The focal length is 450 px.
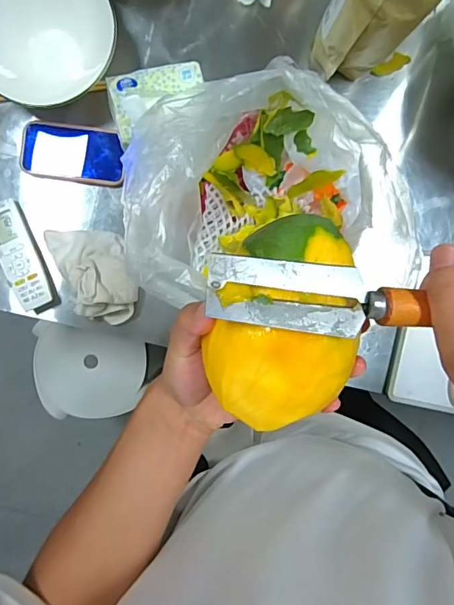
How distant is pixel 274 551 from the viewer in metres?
0.318

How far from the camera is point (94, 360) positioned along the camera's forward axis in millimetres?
1021

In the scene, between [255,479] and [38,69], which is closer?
[255,479]

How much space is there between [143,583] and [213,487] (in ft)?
0.378

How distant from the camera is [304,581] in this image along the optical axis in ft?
0.948

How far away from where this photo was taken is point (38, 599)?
329 millimetres

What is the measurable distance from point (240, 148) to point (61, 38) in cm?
29.9

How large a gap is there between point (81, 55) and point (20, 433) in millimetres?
1436

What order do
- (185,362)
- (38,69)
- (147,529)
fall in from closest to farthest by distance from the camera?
(185,362), (147,529), (38,69)

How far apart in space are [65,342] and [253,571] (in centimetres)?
79.2

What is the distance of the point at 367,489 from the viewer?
40.3 cm

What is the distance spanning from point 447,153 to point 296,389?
66.2 cm

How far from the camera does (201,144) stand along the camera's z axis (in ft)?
1.567

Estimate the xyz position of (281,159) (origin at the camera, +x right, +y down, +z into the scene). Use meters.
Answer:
(0.067, -0.181, 0.564)

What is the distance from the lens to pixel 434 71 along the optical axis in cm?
72.9

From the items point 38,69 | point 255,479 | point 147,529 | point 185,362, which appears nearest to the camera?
point 185,362

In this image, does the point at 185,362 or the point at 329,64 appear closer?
the point at 185,362

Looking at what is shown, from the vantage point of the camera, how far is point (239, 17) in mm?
647

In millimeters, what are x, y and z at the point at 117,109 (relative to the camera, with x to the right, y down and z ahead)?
(-146, -258, 583)

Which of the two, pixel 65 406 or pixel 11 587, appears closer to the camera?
pixel 11 587

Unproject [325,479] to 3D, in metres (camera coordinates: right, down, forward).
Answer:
(0.086, 0.155, 0.409)

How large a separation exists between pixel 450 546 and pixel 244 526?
182 mm

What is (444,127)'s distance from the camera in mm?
754
